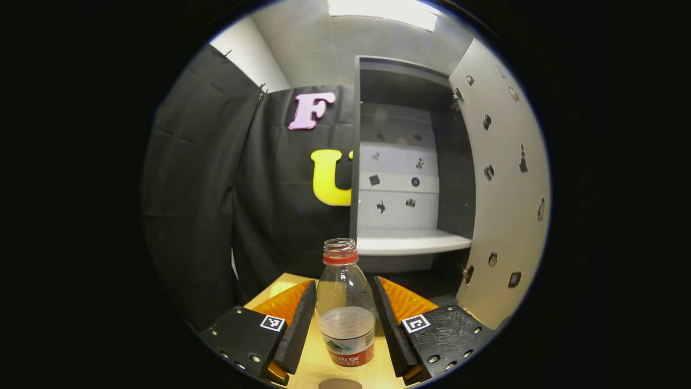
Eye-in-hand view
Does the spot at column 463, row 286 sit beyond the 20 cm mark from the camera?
yes
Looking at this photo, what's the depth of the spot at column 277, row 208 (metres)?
Its depth is about 0.865 m.
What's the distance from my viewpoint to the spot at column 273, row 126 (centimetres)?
I'd say 99.5 cm.
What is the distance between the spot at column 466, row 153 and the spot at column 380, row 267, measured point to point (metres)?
About 0.574 m, straight-line.
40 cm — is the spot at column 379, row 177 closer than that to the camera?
no
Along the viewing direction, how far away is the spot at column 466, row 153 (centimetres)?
Depth: 42.5 cm.
